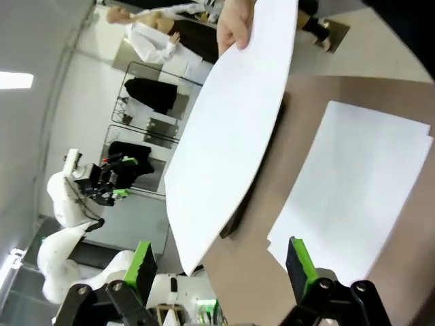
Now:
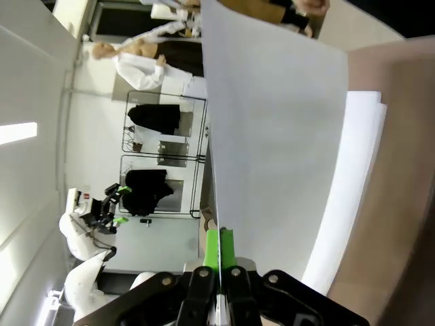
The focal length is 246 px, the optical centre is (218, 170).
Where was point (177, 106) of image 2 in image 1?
[175, 87]
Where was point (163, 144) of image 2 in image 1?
[153, 121]
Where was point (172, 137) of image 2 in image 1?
[163, 116]
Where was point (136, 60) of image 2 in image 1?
[150, 32]
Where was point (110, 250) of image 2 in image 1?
[96, 222]
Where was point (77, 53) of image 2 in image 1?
[87, 14]
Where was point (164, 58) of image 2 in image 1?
[179, 36]
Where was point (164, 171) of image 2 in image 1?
[149, 149]
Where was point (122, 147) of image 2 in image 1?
[112, 117]
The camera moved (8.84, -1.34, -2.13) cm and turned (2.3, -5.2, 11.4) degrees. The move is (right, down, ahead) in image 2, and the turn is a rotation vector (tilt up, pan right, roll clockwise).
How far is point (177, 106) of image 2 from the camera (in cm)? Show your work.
In image 1: (175, 87)
Lens distortion: too large to triangulate
Depth by eye ~ 415.9 cm
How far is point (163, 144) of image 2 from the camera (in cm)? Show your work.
In image 1: (153, 121)
Lens distortion: small
Without the rotation = (153, 121) rotated by (-2.3, 5.2, -11.4) degrees = (169, 143)
Shift in x = 169 - 163 = 6 px, too small to triangulate
Depth by eye ~ 435.6 cm
